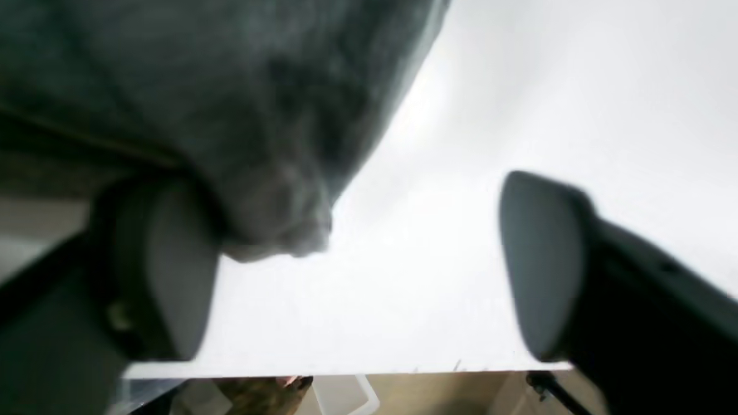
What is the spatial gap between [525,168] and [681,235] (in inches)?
5.59

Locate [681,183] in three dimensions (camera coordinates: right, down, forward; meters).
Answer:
(0.161, -0.012, 0.239)

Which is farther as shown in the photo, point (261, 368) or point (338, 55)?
point (261, 368)

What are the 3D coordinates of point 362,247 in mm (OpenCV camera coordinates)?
(-3, 15, 170)

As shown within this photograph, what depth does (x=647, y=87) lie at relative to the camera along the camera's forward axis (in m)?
0.194

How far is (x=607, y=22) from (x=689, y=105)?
0.249ft

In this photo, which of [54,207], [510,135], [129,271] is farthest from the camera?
[510,135]

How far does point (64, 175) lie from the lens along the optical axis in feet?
0.313

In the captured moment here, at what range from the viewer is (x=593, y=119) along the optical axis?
18.9 centimetres

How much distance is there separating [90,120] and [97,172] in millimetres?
12

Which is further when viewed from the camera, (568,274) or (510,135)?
(510,135)

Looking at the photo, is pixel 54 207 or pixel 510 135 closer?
pixel 54 207

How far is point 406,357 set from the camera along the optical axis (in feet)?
0.689

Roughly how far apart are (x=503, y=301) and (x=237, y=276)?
5.16 inches

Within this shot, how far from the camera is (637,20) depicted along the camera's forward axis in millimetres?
175

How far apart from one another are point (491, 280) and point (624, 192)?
78mm

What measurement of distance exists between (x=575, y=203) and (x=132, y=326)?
0.077 m

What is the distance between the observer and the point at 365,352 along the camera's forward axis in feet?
0.646

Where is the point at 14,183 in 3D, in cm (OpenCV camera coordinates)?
(-7.5, -0.5, 9.4)

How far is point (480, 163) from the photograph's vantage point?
175 millimetres

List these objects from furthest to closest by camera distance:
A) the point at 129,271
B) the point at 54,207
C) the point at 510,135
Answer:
1. the point at 510,135
2. the point at 54,207
3. the point at 129,271

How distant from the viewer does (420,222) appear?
6.95 inches

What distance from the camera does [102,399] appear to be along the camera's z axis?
7.2 cm
